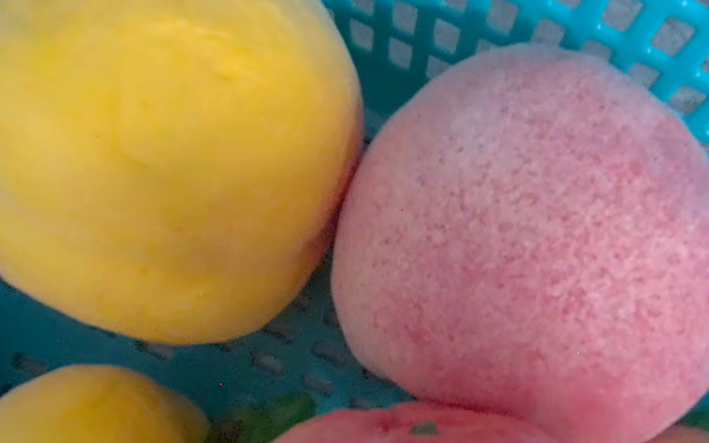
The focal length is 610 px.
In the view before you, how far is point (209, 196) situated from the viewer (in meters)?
0.106

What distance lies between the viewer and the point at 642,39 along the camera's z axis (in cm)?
11.9

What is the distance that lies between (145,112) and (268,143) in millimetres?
19

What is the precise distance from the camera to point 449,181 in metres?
0.101

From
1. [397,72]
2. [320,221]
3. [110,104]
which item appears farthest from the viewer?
[397,72]

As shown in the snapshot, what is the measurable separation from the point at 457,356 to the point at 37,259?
0.077 m

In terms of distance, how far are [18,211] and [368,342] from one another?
0.063 metres

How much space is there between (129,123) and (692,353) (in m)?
0.098

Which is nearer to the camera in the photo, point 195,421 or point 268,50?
point 268,50

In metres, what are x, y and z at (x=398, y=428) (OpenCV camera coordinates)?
(0.006, 0.027, 0.083)

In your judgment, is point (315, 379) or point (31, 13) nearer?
point (31, 13)

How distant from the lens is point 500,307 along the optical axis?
0.095 metres

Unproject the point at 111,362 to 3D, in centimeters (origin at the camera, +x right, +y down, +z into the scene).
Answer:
(-6.6, 3.7, 17.4)

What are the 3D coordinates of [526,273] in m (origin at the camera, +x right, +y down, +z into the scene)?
(0.027, 0.008, 0.094)

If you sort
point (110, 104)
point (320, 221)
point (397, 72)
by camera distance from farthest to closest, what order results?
point (397, 72) > point (320, 221) > point (110, 104)

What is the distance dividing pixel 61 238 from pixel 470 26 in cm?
9.0

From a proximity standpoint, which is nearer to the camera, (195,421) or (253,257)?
(253,257)

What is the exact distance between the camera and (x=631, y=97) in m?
0.106

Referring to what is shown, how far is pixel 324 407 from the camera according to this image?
6.55 inches

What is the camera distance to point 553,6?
12.2cm

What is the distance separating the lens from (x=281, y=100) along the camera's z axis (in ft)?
0.358

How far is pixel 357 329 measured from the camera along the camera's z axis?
115mm
